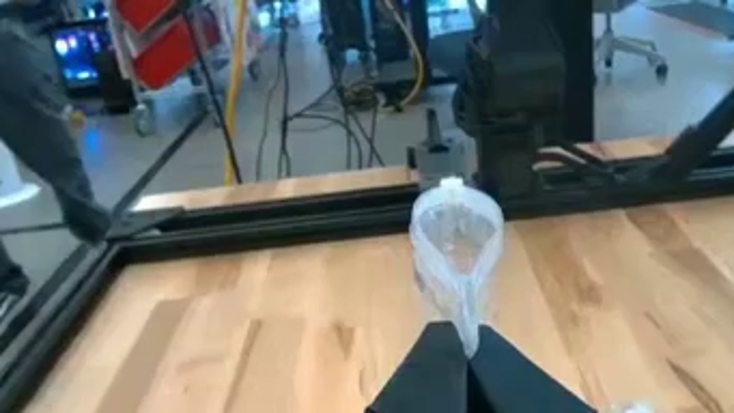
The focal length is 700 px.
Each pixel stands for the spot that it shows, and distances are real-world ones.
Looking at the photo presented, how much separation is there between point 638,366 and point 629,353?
0.02 meters

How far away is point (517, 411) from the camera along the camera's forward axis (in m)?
0.07

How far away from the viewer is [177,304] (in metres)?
0.58

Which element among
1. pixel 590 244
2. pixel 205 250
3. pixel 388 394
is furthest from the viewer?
pixel 205 250

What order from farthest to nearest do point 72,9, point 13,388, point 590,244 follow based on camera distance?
point 72,9 → point 590,244 → point 13,388

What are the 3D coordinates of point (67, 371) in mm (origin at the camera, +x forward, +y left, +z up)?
(516, 219, -121)

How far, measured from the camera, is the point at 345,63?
392.7 centimetres

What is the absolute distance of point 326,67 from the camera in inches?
160.46

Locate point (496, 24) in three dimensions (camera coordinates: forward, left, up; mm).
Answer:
(552, -102, 143)

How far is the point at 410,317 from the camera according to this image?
51.4 centimetres

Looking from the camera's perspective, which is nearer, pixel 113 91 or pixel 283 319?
pixel 283 319

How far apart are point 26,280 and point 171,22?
1931mm

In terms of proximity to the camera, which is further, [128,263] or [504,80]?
[128,263]

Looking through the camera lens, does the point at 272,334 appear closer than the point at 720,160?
Yes

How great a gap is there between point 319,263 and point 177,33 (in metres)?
3.61

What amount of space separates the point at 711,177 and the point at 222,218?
46.9 cm

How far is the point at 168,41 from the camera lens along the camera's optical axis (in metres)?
3.95

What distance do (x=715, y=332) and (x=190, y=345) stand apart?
370 mm

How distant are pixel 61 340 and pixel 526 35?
0.43m

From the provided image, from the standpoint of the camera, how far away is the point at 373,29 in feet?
12.80

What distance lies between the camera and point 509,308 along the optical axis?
19.96 inches

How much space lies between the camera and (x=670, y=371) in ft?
1.36

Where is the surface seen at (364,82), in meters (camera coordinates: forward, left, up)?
(3.883, 0.007, 0.677)
